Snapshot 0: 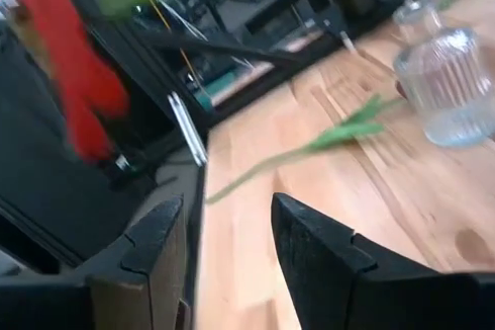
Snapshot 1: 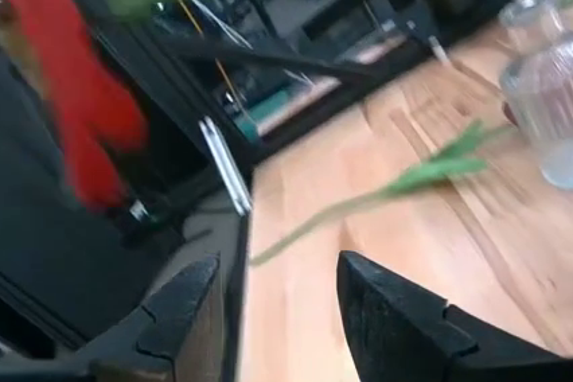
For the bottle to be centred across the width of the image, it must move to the left.
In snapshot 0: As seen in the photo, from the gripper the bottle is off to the right.
